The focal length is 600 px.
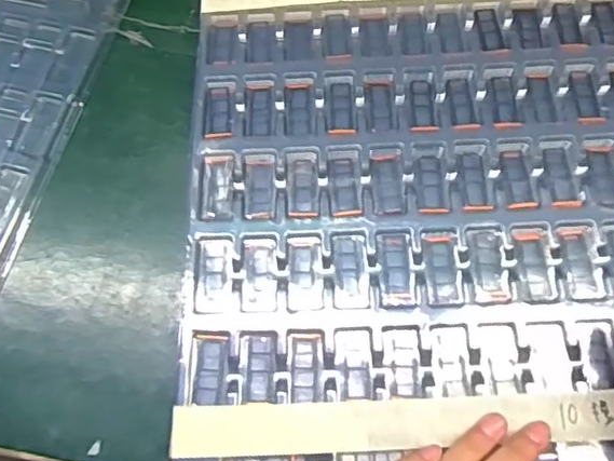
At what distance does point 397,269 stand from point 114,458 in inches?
7.60

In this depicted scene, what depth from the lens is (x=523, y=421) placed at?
1.129ft

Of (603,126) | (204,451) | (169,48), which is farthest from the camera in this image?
(169,48)

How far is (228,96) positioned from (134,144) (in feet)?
0.24

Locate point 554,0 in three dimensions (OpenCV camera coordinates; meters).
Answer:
(0.181, -0.169, 0.415)

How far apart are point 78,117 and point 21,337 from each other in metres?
0.15

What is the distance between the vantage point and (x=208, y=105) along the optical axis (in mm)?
409

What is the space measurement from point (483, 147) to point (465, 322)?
0.364 ft

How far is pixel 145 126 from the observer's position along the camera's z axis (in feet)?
1.39

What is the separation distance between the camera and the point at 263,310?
0.37 m

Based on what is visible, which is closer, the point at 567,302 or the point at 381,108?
the point at 567,302

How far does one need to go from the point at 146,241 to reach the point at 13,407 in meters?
0.12

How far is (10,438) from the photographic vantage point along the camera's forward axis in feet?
1.22

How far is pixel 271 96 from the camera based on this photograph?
40.9 cm

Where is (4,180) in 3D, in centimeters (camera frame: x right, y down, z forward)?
(-20.2, -3.6, 40.6)

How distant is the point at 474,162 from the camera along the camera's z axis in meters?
0.39

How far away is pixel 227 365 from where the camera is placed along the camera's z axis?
1.204 feet

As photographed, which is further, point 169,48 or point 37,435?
point 169,48

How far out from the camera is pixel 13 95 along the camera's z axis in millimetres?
421

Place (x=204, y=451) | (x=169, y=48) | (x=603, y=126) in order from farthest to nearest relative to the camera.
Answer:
(x=169, y=48)
(x=603, y=126)
(x=204, y=451)

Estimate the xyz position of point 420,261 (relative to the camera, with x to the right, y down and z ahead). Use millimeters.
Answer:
(70, 16, 377)

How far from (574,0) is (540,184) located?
0.15 metres

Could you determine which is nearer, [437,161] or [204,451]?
[204,451]
